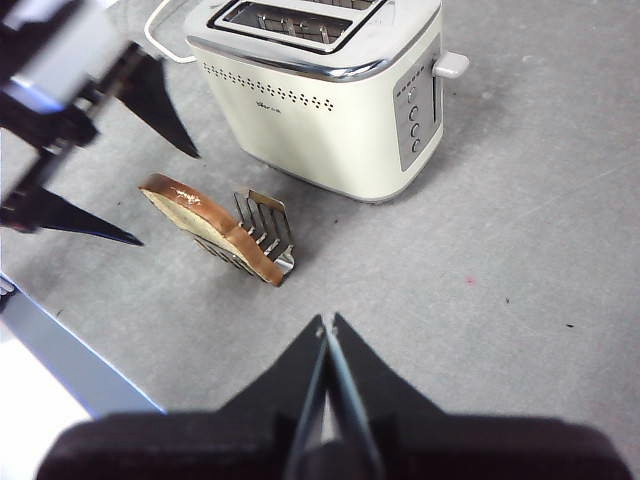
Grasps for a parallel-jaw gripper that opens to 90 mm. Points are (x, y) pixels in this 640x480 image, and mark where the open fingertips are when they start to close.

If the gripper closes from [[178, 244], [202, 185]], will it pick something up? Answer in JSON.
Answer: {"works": true}

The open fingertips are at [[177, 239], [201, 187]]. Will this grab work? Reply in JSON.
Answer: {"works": true}

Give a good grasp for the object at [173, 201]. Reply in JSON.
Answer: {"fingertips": [[186, 240], [203, 190]]}

